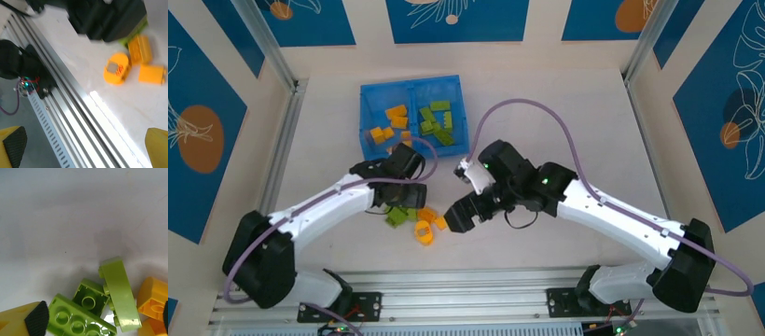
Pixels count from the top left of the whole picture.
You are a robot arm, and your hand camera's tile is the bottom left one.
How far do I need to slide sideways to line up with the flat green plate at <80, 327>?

Left: 22 mm

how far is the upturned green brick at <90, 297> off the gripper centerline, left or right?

Left: 14 mm

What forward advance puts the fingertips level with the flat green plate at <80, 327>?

Around 28 mm

